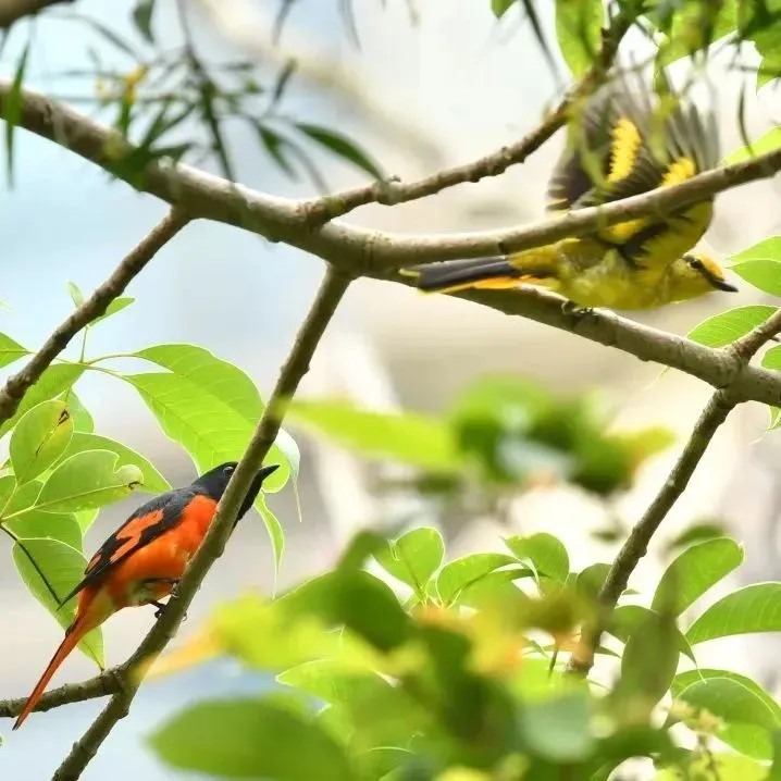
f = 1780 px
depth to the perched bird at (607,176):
87.7 centimetres
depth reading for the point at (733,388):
76.3 centimetres
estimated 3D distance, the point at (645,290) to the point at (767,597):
25.3 centimetres
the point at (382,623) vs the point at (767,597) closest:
the point at (382,623)
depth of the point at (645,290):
95.1 centimetres
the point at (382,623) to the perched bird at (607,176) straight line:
48.8 centimetres
